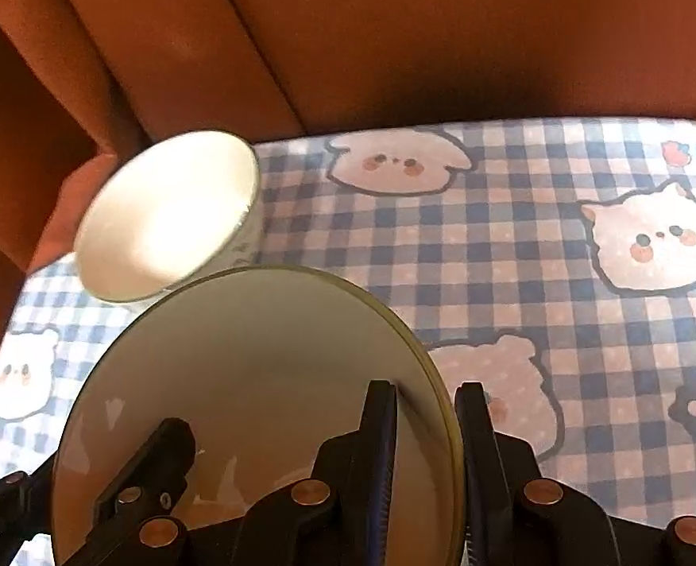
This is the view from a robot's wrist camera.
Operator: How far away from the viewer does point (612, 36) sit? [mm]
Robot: 257 millimetres.
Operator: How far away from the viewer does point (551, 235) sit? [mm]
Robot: 274 millimetres.
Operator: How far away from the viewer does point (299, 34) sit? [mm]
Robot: 288 millimetres.
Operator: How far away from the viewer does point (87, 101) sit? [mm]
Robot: 286 millimetres.
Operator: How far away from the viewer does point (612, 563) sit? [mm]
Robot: 54 millimetres.
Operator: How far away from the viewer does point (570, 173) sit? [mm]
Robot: 295 millimetres.
